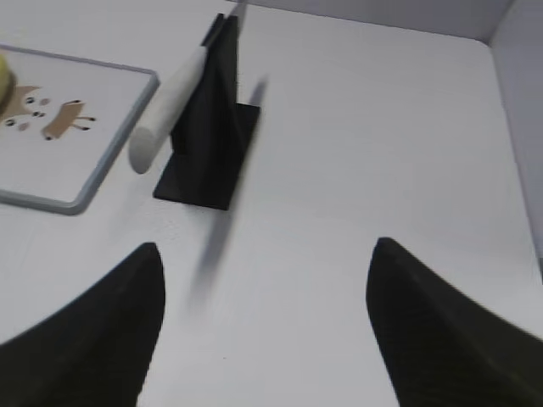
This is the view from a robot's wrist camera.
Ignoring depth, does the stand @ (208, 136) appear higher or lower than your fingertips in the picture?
Higher.
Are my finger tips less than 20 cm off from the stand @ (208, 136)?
No.
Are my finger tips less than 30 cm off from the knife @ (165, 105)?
Yes.
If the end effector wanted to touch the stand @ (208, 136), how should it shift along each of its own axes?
5.3 cm to the left / 4.8 cm down / 28.7 cm forward.
